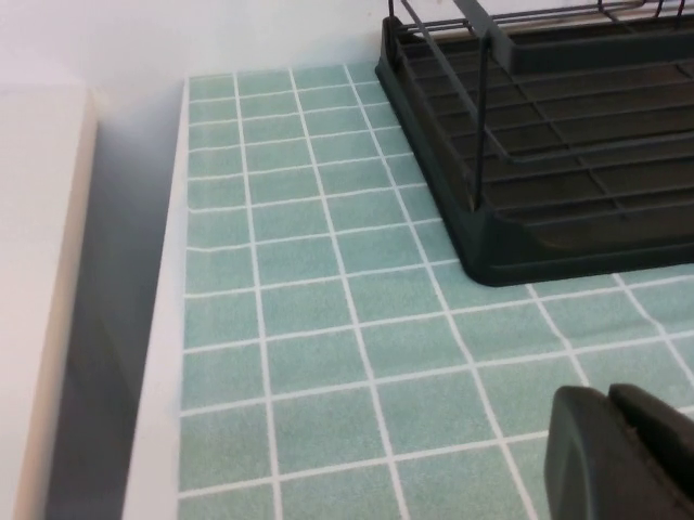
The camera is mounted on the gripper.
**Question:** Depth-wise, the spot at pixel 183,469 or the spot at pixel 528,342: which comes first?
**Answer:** The spot at pixel 183,469

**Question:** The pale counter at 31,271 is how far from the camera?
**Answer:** 0.397 metres

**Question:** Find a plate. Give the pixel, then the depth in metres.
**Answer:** Not in this picture

